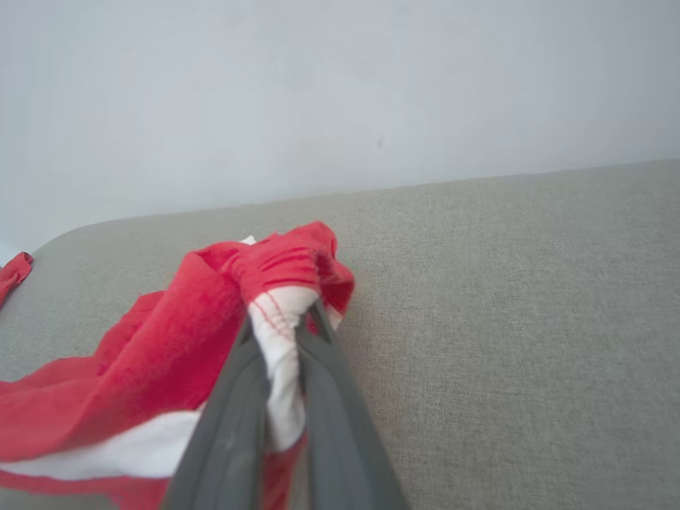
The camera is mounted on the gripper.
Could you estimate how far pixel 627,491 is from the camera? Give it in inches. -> 5.6
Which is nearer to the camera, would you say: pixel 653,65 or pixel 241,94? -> pixel 653,65
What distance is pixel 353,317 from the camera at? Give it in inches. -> 9.4
